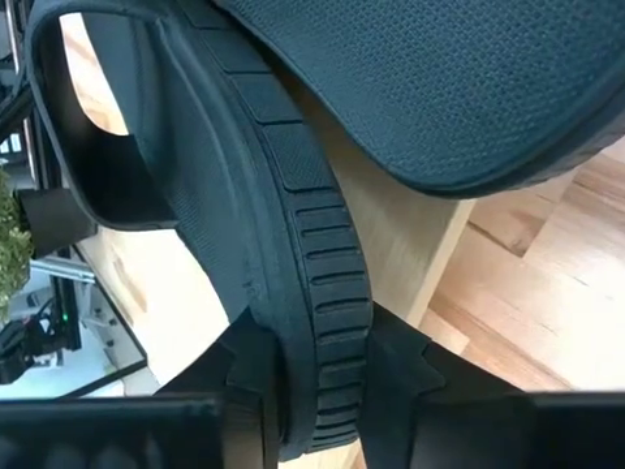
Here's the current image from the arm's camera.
| camera depth of point (228,373) | 6 centimetres |
| camera range to point (611,220) | 14 centimetres |
| d_depth(point (384,279), point (258,130)) | 6 centimetres |
